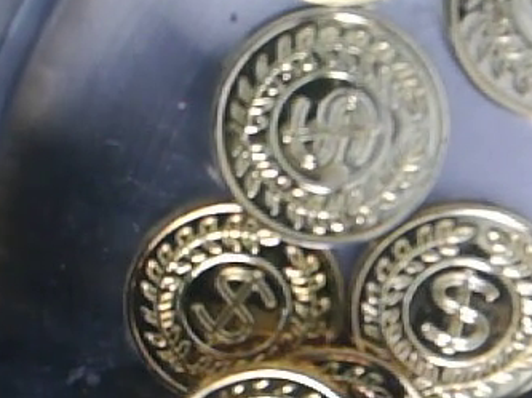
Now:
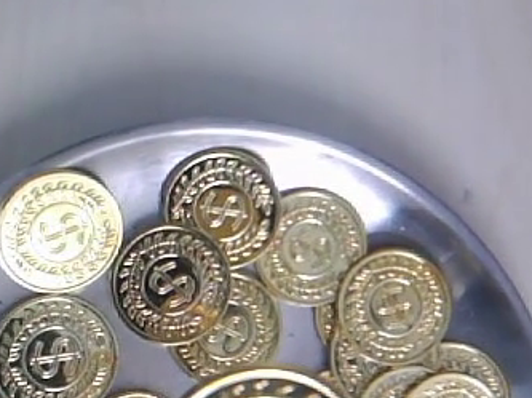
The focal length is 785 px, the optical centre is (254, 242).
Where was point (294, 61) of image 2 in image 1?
out of view
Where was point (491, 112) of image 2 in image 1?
out of view
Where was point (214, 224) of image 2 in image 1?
out of view
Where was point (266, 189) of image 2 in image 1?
out of view
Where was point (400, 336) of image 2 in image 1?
out of view
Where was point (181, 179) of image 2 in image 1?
out of view
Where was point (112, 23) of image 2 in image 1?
out of view
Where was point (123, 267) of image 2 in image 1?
out of view
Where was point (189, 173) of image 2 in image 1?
out of view
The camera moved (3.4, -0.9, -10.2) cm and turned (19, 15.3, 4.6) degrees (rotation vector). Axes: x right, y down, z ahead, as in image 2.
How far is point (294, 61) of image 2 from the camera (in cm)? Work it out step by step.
In image 1: out of view, so can't triangulate
Estimated depth ≈ 23.7 cm
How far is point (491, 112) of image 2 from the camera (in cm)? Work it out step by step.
In image 1: out of view, so can't triangulate
Estimated depth ≈ 25.1 cm
